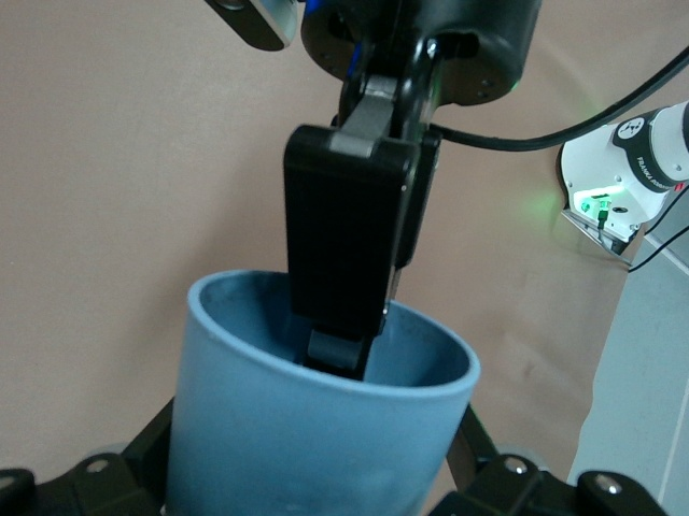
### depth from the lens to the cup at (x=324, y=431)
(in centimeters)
9.7 cm.

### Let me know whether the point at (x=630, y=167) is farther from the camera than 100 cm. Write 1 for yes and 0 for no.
0

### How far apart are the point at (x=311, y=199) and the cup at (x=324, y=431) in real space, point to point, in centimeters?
6.0 cm.

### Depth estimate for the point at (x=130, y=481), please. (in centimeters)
9.8 cm.

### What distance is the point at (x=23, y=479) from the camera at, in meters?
0.098 m.

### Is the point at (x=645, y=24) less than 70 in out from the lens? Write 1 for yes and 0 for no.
1

